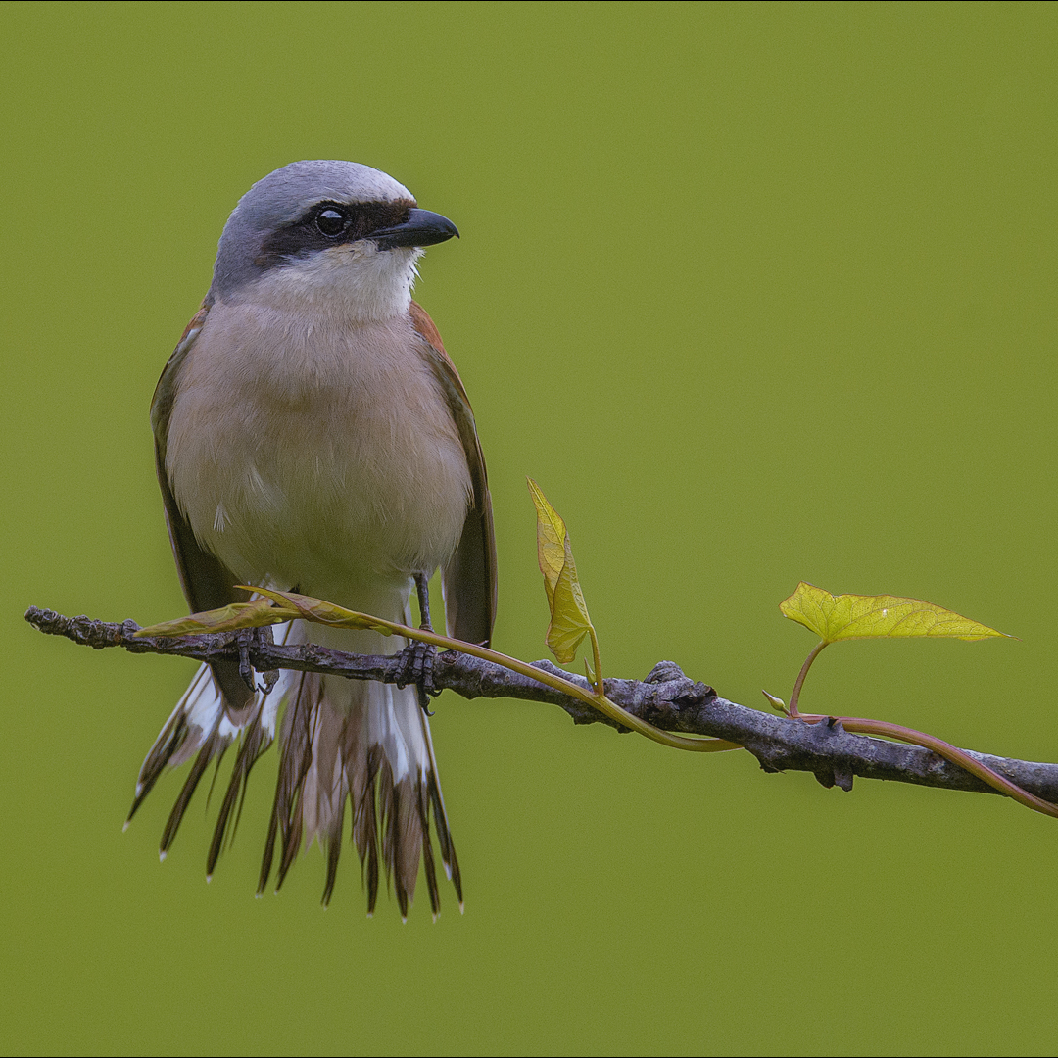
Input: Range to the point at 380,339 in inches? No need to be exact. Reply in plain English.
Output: 13 inches.
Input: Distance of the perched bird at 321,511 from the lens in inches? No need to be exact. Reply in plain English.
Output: Roughly 13 inches from the viewpoint.
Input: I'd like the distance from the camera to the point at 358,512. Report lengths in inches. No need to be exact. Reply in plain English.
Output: 13 inches or so.
